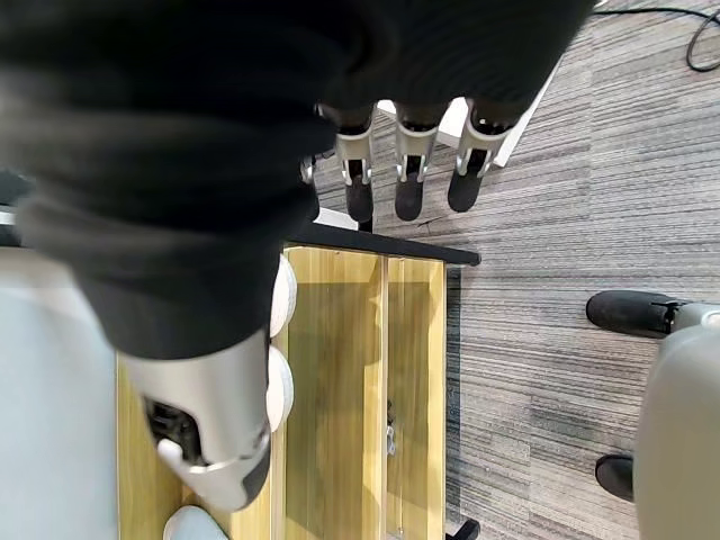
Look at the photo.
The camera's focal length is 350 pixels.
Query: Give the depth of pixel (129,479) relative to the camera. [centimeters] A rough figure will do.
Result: 47 centimetres
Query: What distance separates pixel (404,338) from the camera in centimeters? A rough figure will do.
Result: 69 centimetres
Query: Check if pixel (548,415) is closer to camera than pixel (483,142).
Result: nope
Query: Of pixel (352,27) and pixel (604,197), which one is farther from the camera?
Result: pixel (604,197)
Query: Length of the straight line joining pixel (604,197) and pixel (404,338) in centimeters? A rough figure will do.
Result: 41 centimetres
